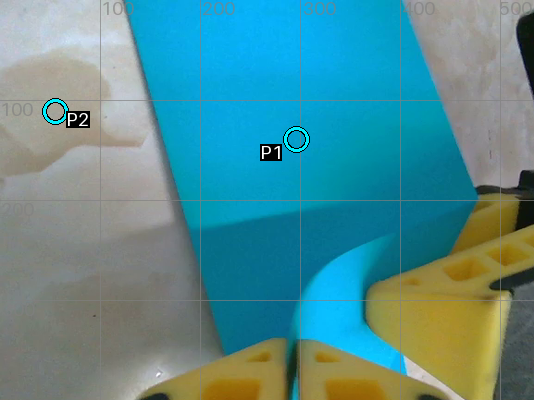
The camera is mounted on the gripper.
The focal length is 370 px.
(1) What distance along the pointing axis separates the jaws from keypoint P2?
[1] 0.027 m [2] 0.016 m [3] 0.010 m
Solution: 1
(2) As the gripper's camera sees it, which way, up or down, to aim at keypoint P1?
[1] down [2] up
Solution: 2
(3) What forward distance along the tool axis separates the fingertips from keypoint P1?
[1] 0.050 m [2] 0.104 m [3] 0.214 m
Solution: 1
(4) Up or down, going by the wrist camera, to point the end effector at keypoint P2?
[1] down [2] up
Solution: 2
